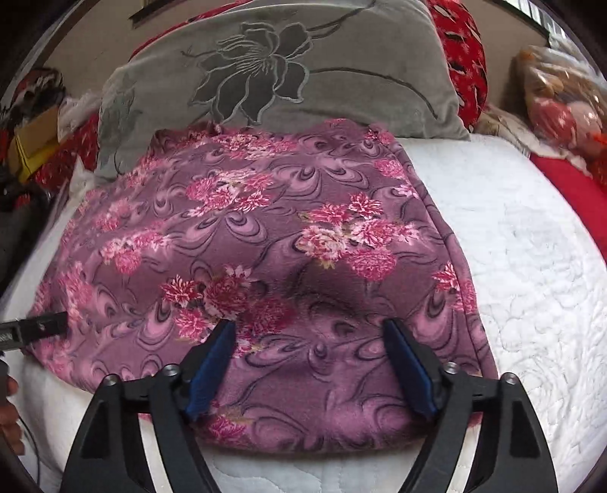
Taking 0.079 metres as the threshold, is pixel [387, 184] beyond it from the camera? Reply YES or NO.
YES.

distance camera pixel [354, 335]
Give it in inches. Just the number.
4.0

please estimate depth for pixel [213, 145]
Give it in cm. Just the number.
21.3

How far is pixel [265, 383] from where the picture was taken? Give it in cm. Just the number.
8.9

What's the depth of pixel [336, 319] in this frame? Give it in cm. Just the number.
10.7

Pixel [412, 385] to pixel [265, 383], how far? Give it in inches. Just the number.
2.4

